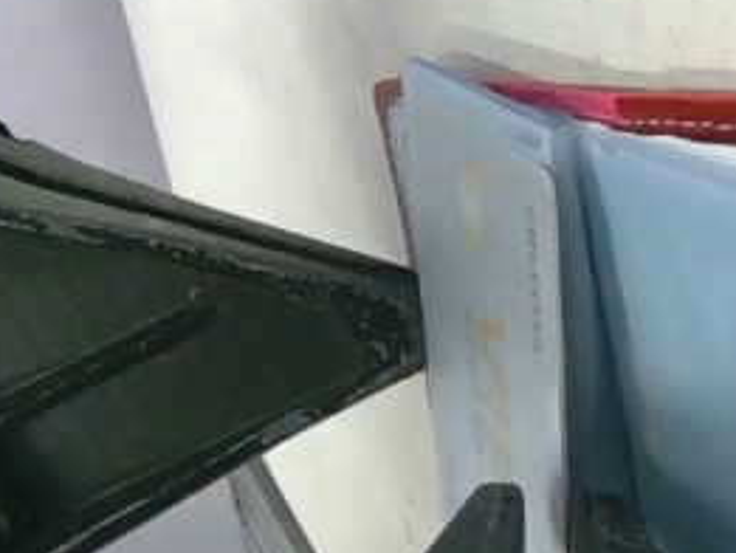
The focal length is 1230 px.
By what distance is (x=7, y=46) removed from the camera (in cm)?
66.6

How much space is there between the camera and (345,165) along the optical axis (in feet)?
0.904

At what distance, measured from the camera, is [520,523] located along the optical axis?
13.4 cm

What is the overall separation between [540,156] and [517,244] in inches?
0.58

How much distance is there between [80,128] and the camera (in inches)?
26.89

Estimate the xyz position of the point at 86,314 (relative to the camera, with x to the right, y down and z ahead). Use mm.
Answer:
(-41, 6, 194)

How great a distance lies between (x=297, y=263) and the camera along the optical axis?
0.645ft

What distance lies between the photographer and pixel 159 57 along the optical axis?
54.3cm

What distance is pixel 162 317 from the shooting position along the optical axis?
0.195 metres

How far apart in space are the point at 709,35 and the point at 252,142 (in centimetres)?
27.4

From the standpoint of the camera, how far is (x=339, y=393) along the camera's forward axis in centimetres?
19.8

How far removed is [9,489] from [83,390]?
0.066ft

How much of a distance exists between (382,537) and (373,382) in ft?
0.586

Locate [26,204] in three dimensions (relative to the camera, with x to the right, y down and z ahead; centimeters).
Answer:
(-4.8, -1.0, 18.9)

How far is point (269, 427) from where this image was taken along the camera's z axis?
0.651ft

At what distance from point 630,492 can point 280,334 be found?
7.7 centimetres

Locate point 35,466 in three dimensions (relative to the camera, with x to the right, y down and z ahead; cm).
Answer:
(-5.1, 3.0, 19.9)

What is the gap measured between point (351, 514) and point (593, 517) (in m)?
0.288
